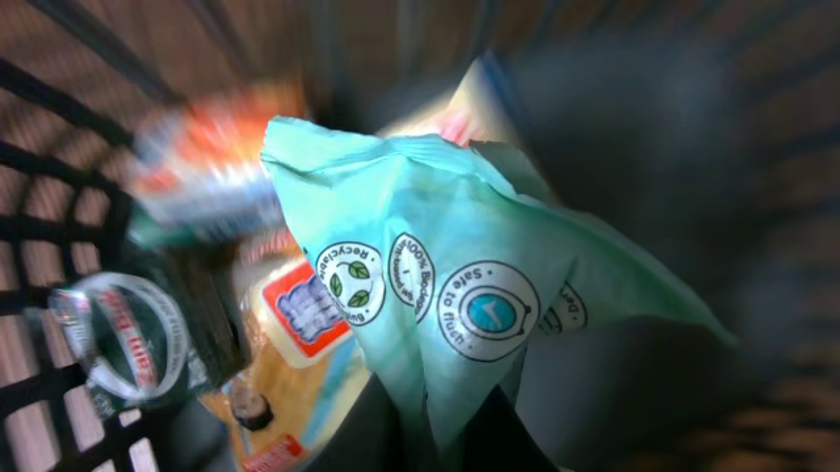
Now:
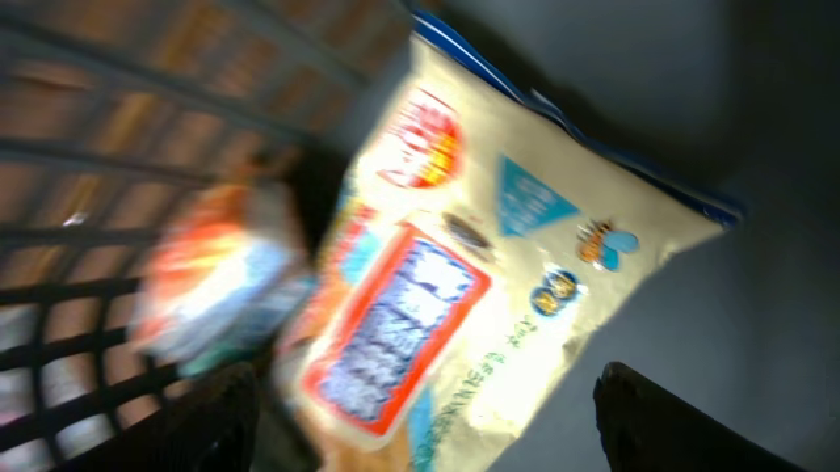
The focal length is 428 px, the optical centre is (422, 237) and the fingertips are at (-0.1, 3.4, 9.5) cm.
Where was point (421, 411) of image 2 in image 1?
[345, 350]
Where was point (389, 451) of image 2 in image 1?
[308, 373]
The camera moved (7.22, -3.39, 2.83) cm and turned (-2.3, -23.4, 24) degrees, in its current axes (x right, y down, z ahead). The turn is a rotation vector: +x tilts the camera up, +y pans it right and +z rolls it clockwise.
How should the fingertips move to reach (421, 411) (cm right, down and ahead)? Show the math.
In image 1: (345, 350)
Lens distortion: small
With the camera's turn undone = (345, 350) rotated by (2.3, 23.4, -24) degrees = (568, 320)
Disparity in x = 568 − 421 = 147 px
Pixels from centre = 568 − 422 = 146 px
Depth = (focal length × move right − pixels from centre × move ahead) ÷ disparity = (428 × 7.22 − 146 × 2.83) ÷ 147 = (3090.16 − 413.18) ÷ 147 = 2676.98 ÷ 147 = 18.2 cm
Right of the camera = (x − centre x) × depth ÷ focal length = (421 − 422) × 18.2 ÷ 428 = 0.0 cm
Down from the camera = (y − centre y) × depth ÷ focal length = (411 − 237) × 18.2 ÷ 428 = 7.4 cm
Offset = (right, down, depth) − fingertips = (0.0, 7.4, 18.2) − (-0.1, 3.4, 9.5) = (0.1, 4.0, 8.7) cm
Between the fingers? no
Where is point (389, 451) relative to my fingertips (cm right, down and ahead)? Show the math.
In image 1: (308, 373)
Lens distortion: small
With the camera's turn undone = (308, 373) rotated by (2.3, 23.4, -24) degrees = (542, 353)
Disparity in x = 542 − 389 = 153 px
Pixels from centre = 542 − 422 = 120 px
Depth = (focal length × move right − pixels from centre × move ahead) ÷ disparity = (428 × 7.22 − 120 × 2.83) ÷ 153 = (3090.16 − 339.6) ÷ 153 = 2750.56 ÷ 153 = 18.0 cm
Right of the camera = (x − centre x) × depth ÷ focal length = (389 − 422) × 18.0 ÷ 428 = -1.4 cm
Down from the camera = (y − centre y) × depth ÷ focal length = (451 − 237) × 18.0 ÷ 428 = 9.0 cm
Offset = (right, down, depth) − fingertips = (-1.4, 9.0, 18.0) − (-0.1, 3.4, 9.5) = (-1.3, 5.6, 8.5) cm
Between the fingers? no
